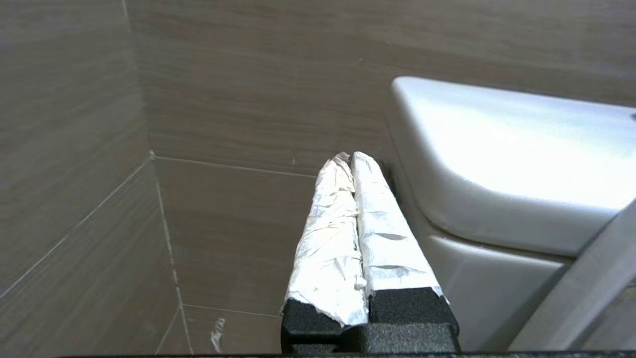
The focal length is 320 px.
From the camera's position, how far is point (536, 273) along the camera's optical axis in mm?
163

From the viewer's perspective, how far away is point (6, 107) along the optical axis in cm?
24.3

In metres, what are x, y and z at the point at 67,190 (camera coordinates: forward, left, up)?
(0.313, 0.248, -0.007)

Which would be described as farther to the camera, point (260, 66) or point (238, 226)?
point (238, 226)

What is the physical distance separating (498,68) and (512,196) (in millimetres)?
320

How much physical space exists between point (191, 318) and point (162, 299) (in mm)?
132

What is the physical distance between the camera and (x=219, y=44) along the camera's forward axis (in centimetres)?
39.3

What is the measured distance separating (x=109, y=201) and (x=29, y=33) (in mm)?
188

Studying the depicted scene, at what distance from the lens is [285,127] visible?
17.52 inches

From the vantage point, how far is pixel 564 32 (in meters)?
0.38

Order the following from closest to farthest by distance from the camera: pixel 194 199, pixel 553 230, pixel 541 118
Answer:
pixel 553 230 → pixel 541 118 → pixel 194 199

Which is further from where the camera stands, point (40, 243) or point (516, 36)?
point (516, 36)

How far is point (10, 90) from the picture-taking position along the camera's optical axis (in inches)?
9.66

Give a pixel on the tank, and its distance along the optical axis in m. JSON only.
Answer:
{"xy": [506, 163], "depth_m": 0.166}

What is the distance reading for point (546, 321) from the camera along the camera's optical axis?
14.6 centimetres

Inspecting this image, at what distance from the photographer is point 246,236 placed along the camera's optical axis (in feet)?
1.78

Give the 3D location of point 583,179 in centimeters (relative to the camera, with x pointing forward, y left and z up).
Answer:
(16.1, -13.3, 0.2)

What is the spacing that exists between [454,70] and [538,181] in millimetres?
291
